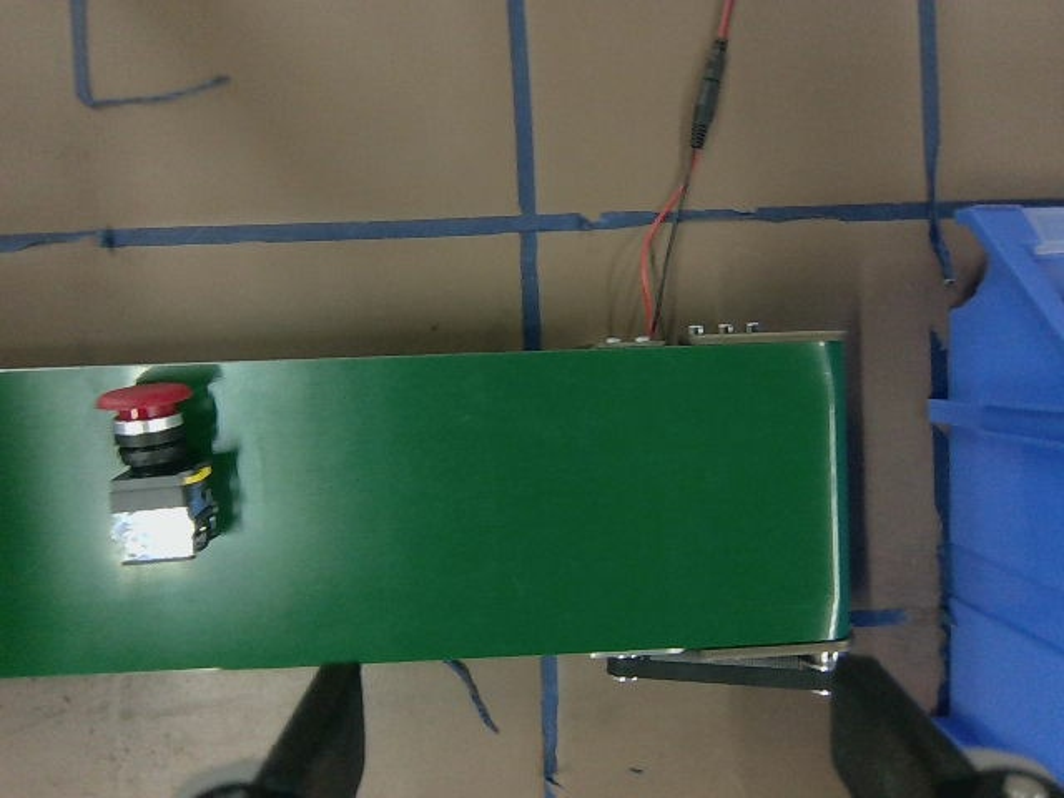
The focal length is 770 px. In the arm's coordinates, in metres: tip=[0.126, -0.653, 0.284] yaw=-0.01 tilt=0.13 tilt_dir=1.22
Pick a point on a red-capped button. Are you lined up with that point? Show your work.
Red-capped button: pixel (153, 399)
Spot straight below the gripper: (542, 522)
Offset right in the image ≈ -0.179 m
Offset up in the image ≈ 0.064 m
Image right, in the arm's axes = (cos(yaw), sin(yaw)) = (cos(-0.01), sin(-0.01)) = (1.000, -0.010)
Image up, in the arm's axes = (-sin(yaw), cos(yaw)) = (0.010, 1.000)
Move = offset right × image right + offset up × image up = -0.179 × (1.000, -0.010) + 0.064 × (0.010, 1.000) = (-0.178, 0.066) m
Target = tip + move = (0.126, -0.653) + (-0.178, 0.066) = (-0.052, -0.587) m
Distance to move = √((-0.178)² + 0.066²) = 0.190 m
Lined up (within 0.02 m)? 0.190 ≥ 0.02, so no
